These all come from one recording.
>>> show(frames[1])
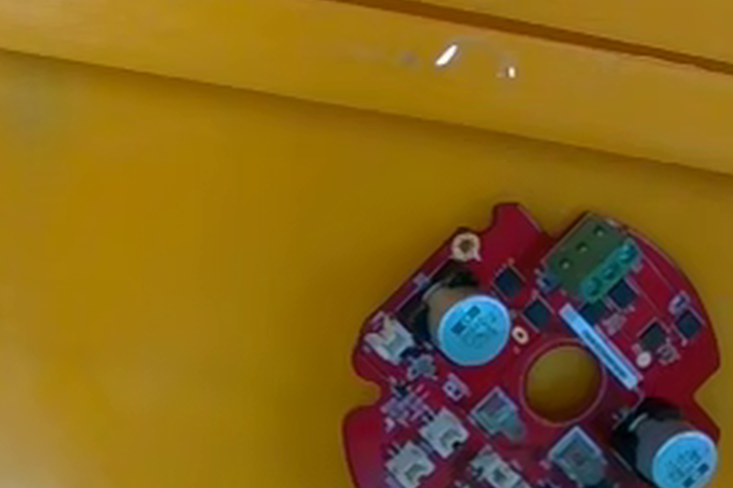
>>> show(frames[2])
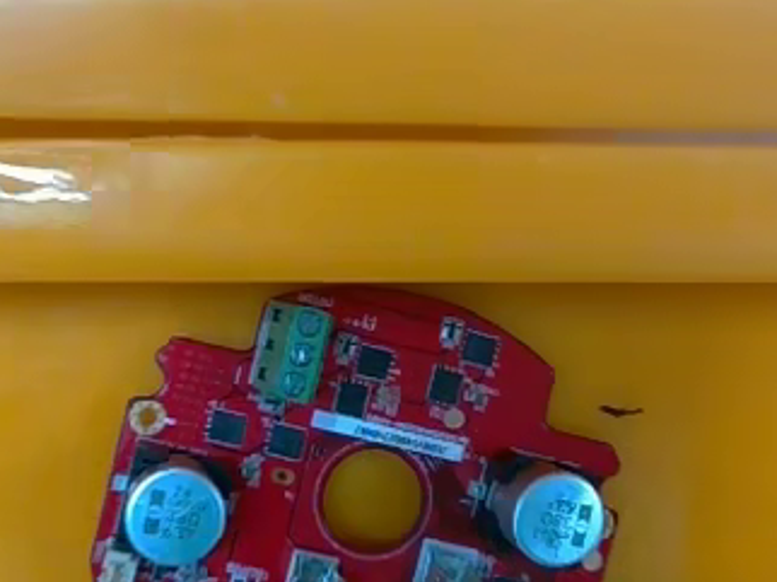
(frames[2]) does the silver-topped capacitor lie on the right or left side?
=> Left
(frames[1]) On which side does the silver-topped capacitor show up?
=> Right
